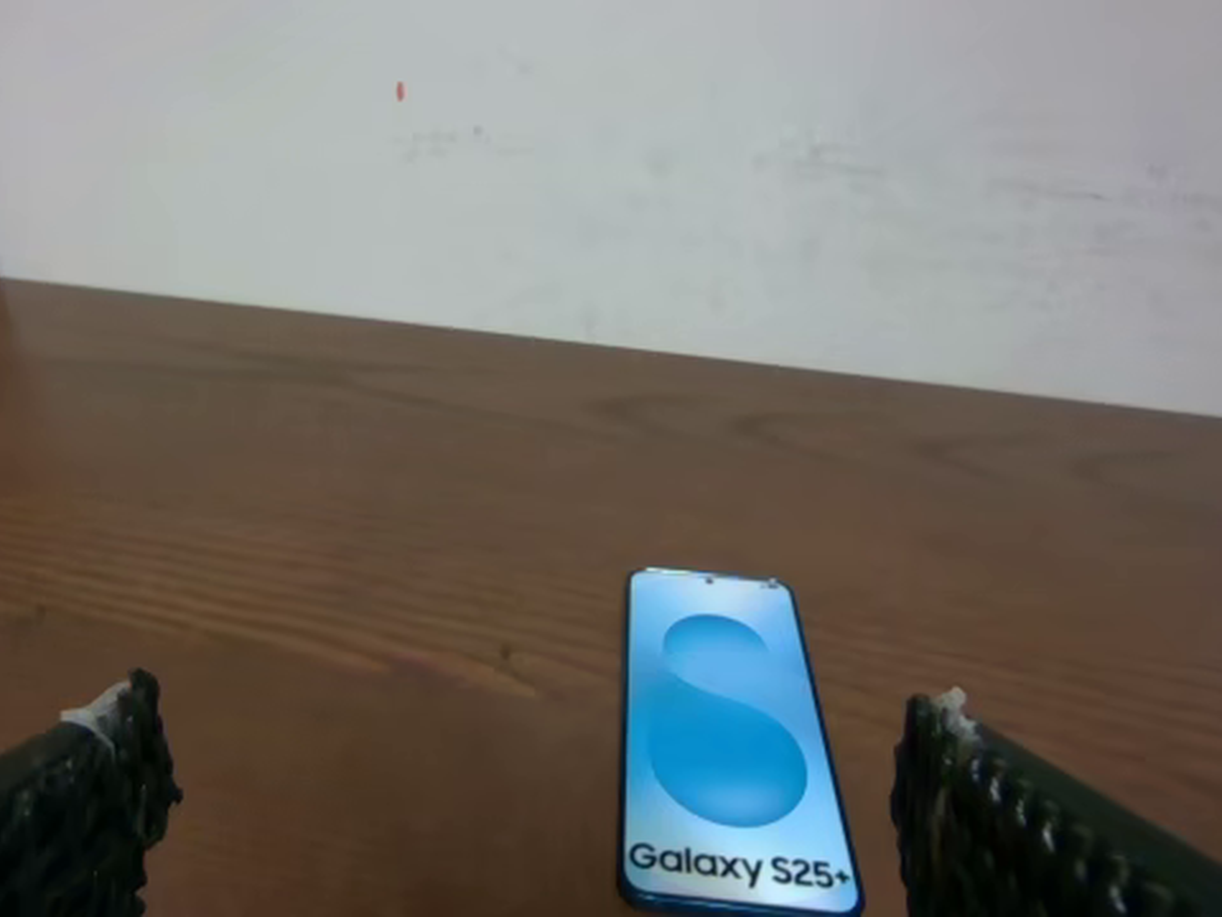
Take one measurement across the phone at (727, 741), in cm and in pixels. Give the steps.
True size ≈ 7.5 cm
Edges: (621, 738), (827, 745)
Apparent size = √((827 − 621)² + (745 − 738)²) = 206 px
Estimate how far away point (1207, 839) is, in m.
0.281
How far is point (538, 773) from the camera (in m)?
0.292
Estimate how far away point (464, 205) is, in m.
0.585
